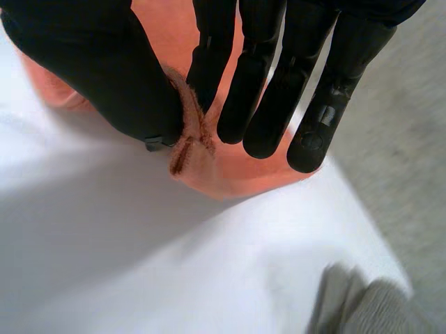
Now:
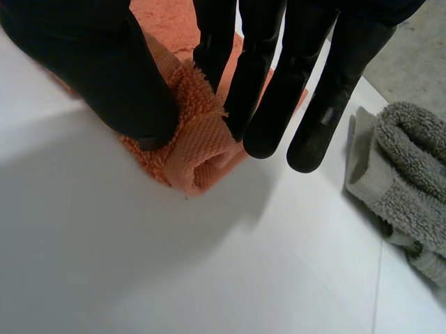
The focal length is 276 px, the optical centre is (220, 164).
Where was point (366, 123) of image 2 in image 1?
[336, 296]
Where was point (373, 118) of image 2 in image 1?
[345, 281]
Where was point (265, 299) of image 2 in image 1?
out of view
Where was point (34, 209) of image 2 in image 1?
out of view
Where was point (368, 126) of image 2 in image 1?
[336, 303]
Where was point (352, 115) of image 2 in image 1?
[325, 269]
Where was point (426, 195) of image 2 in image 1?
out of view
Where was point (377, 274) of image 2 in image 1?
out of view
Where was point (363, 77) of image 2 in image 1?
[351, 190]
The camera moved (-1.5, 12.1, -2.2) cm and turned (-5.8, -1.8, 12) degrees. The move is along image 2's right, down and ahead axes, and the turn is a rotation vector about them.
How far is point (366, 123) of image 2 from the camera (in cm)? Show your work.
Same point in image 1: (336, 296)
Lens distortion: small
Without the rotation = (336, 296) rotated by (5.8, 1.8, -12) degrees = (363, 238)
Shift in y = 238 - 123 = 115 px
Pixels from centre = 238 - 164 = 74 px
Depth = (focal length * move down - pixels from centre * move ahead) / shift = (276 * 12.1 - 74 * (-2.2)) / 115 = (3339.6 - (-162.8)) / 115 = 3502.4 / 115 = 30.5 cm
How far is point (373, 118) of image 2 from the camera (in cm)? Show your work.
Same point in image 1: (345, 281)
Lens distortion: small
Without the rotation = (345, 281) rotated by (5.8, 1.8, -12) degrees = (370, 223)
Shift in y = 223 - 118 = 105 px
Pixels from centre = 223 - 164 = 59 px
Depth = (focal length * move down - pixels from centre * move ahead) / shift = (276 * 12.1 - 59 * (-2.2)) / 105 = (3339.6 - (-129.8)) / 105 = 3469.4 / 105 = 33.0 cm
